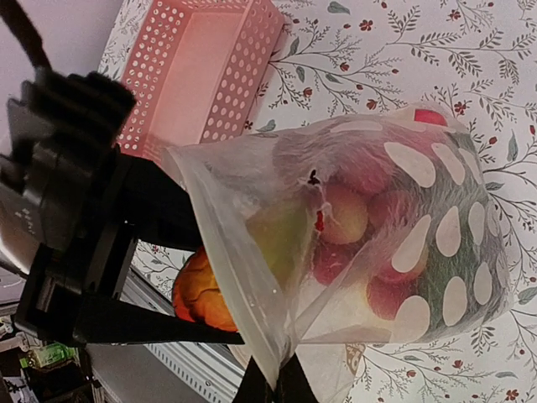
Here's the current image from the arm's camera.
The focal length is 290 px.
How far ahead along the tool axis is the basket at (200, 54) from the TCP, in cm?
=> 39.1
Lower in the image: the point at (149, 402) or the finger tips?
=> the point at (149, 402)
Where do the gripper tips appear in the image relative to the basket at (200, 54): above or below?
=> below
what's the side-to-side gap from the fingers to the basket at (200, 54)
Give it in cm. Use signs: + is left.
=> +10.7
